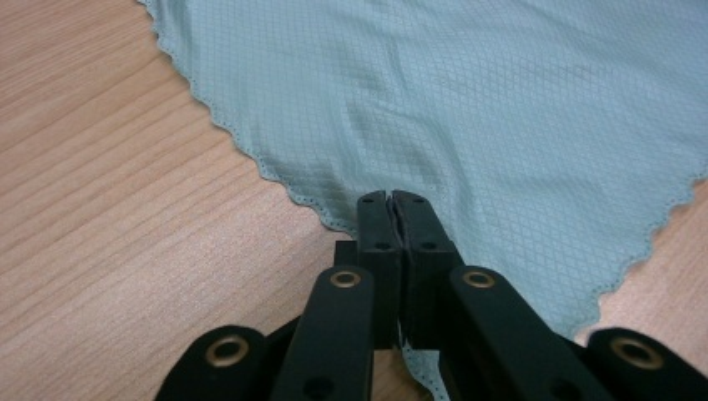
Operator: Looking at this photo, what's the depth of the cloth seen at (501,101)?
Robot: 0.14 m
Operator: Estimate how far from the lens pixel (431,19) is.
Robot: 0.15 m
Operator: Work out how far pixel (217,171) is from the camera's viewpoint.
Robot: 0.12 m
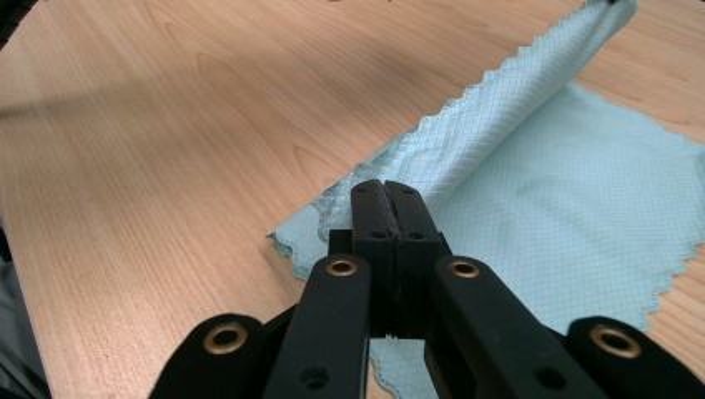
Operator: Looking at this photo, what's the depth of the cloth seen at (564,192)?
Robot: 0.19 m
Operator: Estimate how far from the lens pixel (469,195) is.
Robot: 0.19 m
Operator: Work out how far pixel (120,158) is from the camera's viewpoint.
Robot: 0.20 m
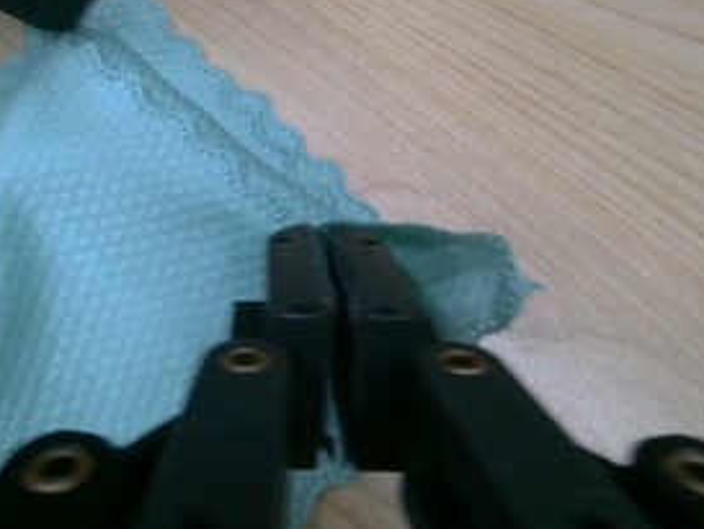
Operator: Looking at this photo, what's the depth of pixel (553,238)?
Robot: 0.13 m
Operator: Estimate how far from the lens pixel (52,347) is.
Robot: 0.09 m
Operator: Work out how far pixel (137,380) is from the camera's viewpoint.
Robot: 0.09 m
